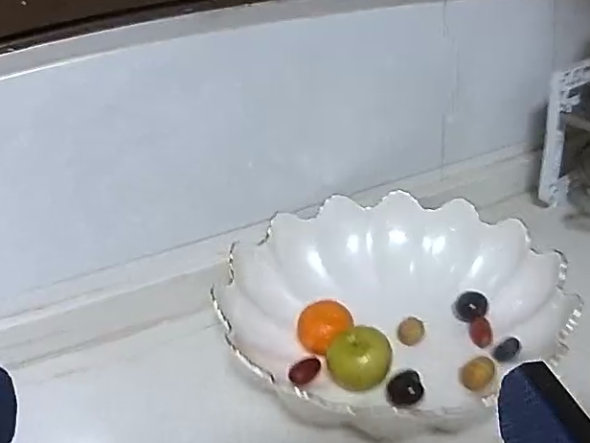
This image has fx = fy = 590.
1. Relative to the green apple @ (357, 358), where is the white scalloped bowl @ (537, 281) along the camera's left/right, up/down and forward/back axes?
A) 6.4 in left, then 1.7 in down, then 1.8 in forward B) 6.4 in right, then 1.7 in down, then 1.8 in forward C) 6.4 in right, then 1.7 in up, then 1.8 in forward D) 6.4 in left, then 1.7 in up, then 1.8 in forward
C)
2. Is the gripper opening of 3.5 in wide enough to fit around the green apple?
A) No B) Yes
B)
